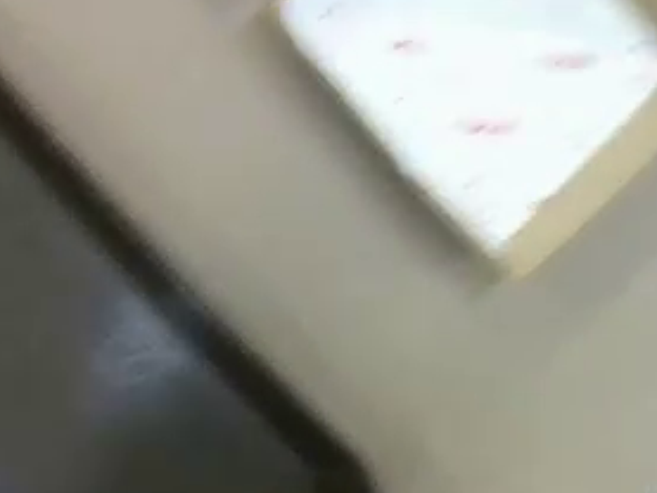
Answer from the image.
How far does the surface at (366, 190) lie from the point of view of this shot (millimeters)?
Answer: 336 mm.
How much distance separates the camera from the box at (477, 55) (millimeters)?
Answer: 338 mm.
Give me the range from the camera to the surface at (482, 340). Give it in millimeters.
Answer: 340 mm.
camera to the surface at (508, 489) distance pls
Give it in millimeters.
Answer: 341 mm.
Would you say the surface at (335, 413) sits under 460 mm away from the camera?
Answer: Yes.
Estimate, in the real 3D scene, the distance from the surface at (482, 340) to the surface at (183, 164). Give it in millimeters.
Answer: 137 mm.
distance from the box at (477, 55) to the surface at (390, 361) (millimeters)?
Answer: 128 mm.
